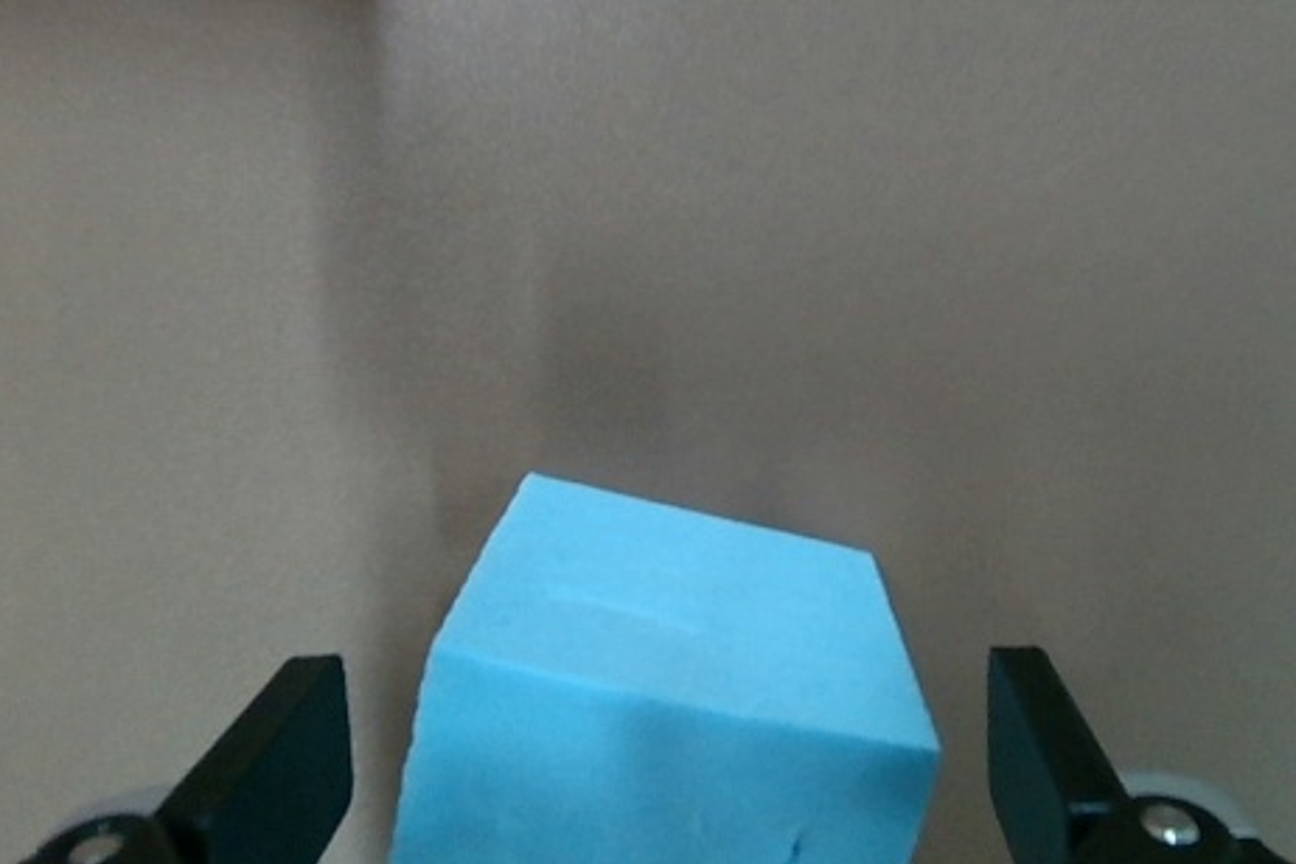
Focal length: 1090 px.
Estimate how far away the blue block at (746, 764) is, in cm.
12.5
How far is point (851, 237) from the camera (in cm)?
17.7
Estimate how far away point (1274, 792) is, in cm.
19.3
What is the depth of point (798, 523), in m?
0.184
